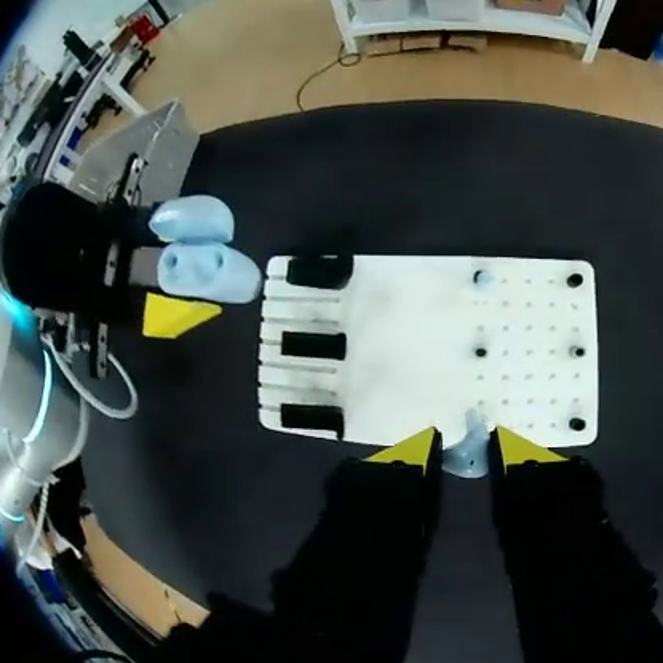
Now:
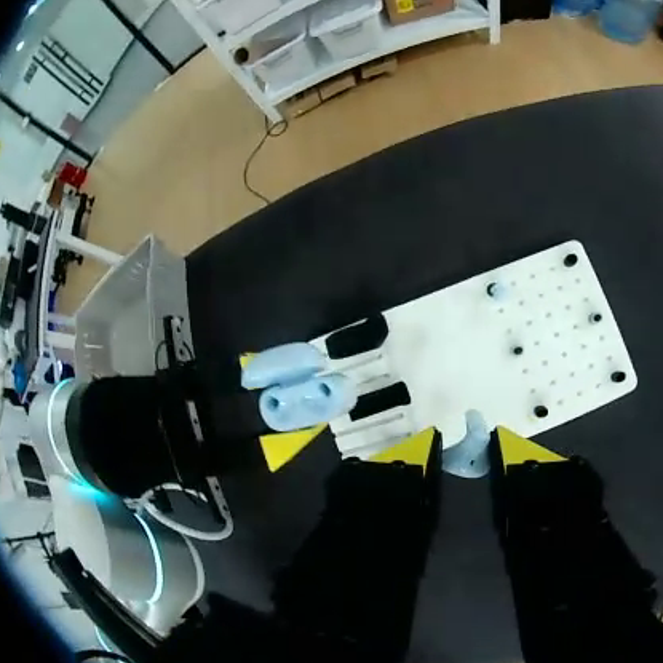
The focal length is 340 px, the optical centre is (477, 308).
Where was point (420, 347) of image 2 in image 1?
[380, 307]
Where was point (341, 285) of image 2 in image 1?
[330, 213]
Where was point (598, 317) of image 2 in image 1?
[580, 352]
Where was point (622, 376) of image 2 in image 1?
[581, 425]
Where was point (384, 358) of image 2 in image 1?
[340, 304]
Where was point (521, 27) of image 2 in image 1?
[617, 58]
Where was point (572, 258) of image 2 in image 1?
[577, 279]
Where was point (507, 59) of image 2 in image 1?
[591, 81]
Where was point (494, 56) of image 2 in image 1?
[580, 74]
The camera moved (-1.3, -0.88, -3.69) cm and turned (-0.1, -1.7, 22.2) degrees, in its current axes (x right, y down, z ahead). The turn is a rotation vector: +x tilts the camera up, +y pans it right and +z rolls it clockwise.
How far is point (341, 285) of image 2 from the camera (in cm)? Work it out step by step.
In image 1: (330, 213)
Lens distortion: too large to triangulate
Depth ≈ 33.3 cm
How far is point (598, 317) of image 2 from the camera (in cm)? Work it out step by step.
In image 1: (580, 352)
Lens distortion: small
Without the rotation = (580, 352) rotated by (0.1, 1.7, -22.2) degrees = (600, 307)
Disparity in y = 307 − 317 = -10 px
Pixels from centre = 307 − 308 = -1 px
Depth = (focal length × move down − pixels from centre × move ahead) ÷ disparity = (340 × (-0.88) − (-1) × (-3.69)) ÷ (-10) = (-299.2 − 3.69) ÷ (-10) = -302.89 ÷ (-10) = 30.3 cm
